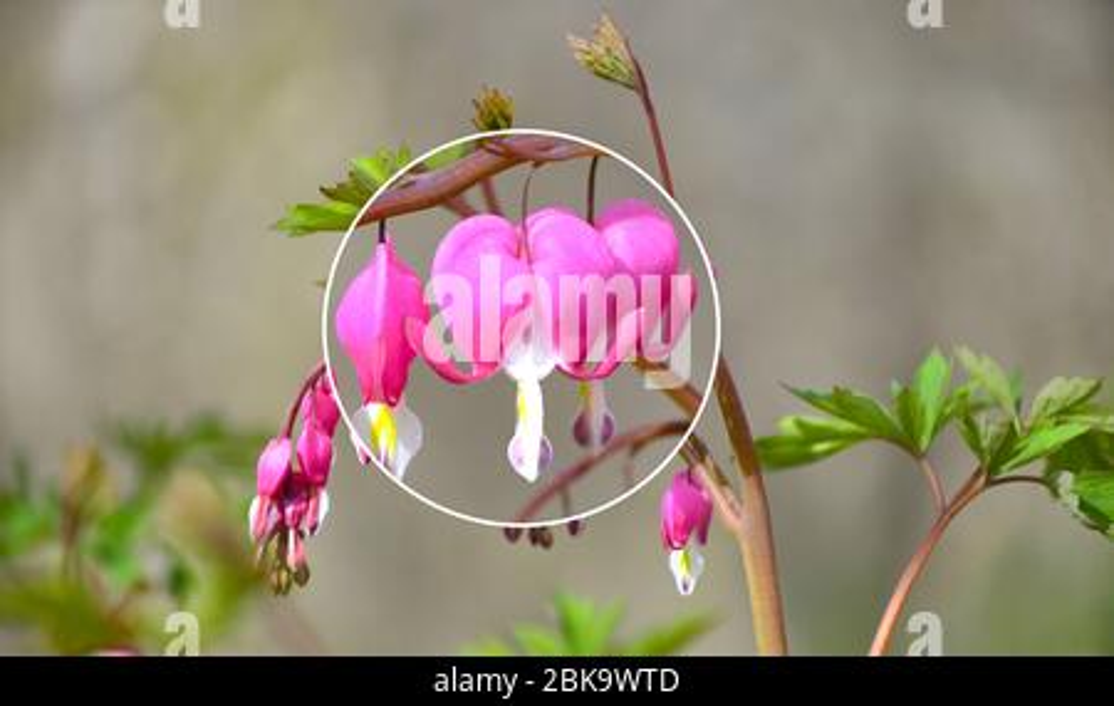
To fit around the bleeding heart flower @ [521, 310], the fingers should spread 2.2 centimeters.
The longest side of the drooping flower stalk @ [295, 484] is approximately 2.7 centimeters.
